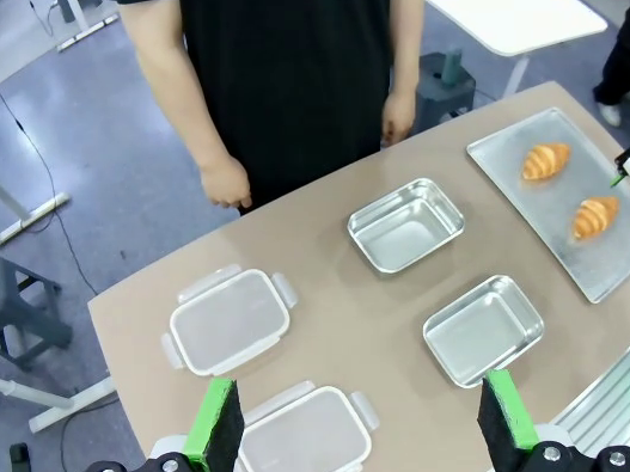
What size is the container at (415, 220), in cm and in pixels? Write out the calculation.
Real size ≈ 17.8 cm
Opposite edges: (363, 251), (447, 199)
Size in the image = √((447 - 363)² + (251 - 199)²) = 99 px
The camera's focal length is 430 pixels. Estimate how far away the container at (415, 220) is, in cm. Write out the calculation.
Depth = focal length × real size / size in the image = 430 × 17.8 / 99 = 77.3 cm
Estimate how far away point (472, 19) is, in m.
1.087
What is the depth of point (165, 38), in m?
0.524
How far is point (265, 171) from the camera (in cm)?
83.2
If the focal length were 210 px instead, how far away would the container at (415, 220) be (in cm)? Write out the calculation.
Depth = focal length × real size / size in the image = 210 × 17.8 / 99 = 37.8 cm
